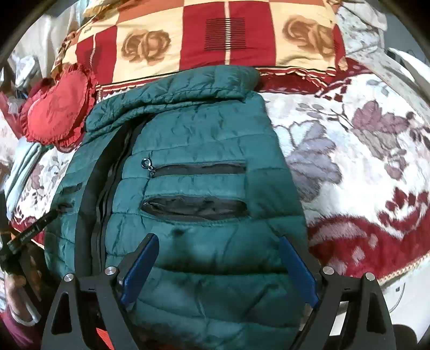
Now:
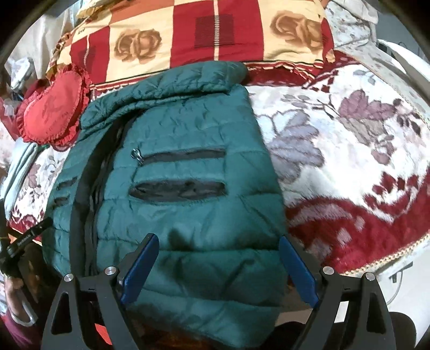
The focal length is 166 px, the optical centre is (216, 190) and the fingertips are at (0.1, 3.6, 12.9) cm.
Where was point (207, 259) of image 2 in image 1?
[229, 282]
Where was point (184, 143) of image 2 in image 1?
[200, 155]
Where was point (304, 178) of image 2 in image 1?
[323, 195]
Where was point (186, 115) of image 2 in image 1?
[200, 123]
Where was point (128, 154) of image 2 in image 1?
[138, 164]
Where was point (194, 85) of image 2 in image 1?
[208, 91]
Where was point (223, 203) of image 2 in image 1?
[245, 224]
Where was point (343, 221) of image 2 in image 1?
[359, 239]
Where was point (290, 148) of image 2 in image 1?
[308, 163]
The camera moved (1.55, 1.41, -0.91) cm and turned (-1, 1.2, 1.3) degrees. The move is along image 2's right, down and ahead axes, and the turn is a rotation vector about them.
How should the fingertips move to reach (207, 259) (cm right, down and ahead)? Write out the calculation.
In image 1: (229, 282)
Lens distortion: too large to triangulate
Estimated depth ~ 12.2 cm
Right of the camera ~ -0.7 cm
Down from the camera ~ 5.3 cm
From the fingertips = (right, down, depth) - fingertips = (-0.7, 5.3, 12.2) - (0.1, 3.6, 12.9) = (-0.8, 1.7, -0.7) cm
Between the fingers? maybe
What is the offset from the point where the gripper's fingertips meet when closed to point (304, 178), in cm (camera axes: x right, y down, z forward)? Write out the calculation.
In image 1: (323, 195)
Lens distortion: too large to triangulate
Estimated depth ~ 16.5 cm
Right of the camera ~ 9.8 cm
Down from the camera ~ -1.4 cm
From the fingertips = (right, down, depth) - fingertips = (9.8, -1.4, 16.5) - (0.1, 3.6, 12.9) = (9.7, -5.0, 3.6) cm
Between the fingers? no
